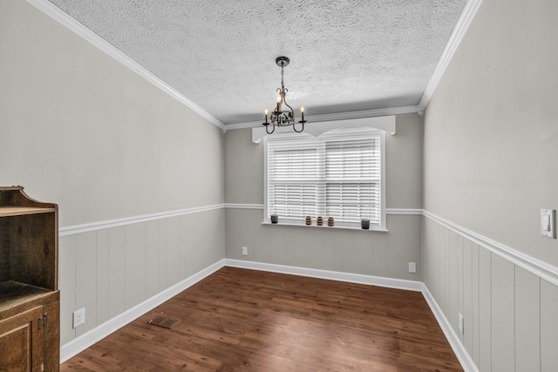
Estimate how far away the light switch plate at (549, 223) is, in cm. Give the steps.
Edge pixels: (547, 208), (548, 237)
Physical size ≈ 11.1 cm
Size in the image = √((548 − 547)² + (237 − 208)²) = 29 px
Focal length ≈ 250 px
Distance = focal length × physical size ÷ size in the image = 250 × 11.1 ÷ 29 = 95.7 cm
